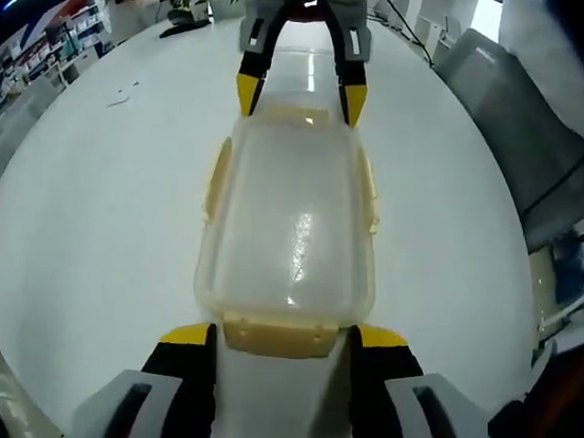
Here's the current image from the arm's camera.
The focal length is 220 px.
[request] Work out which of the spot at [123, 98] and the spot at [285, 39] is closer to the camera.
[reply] spot at [123, 98]
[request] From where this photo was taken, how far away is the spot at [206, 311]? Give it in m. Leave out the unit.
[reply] 0.12
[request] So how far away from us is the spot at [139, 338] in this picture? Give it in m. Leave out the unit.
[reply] 0.11
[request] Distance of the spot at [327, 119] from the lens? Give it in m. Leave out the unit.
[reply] 0.20
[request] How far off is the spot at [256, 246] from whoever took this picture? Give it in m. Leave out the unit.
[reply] 0.14
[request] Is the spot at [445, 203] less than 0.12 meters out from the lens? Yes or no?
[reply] No.
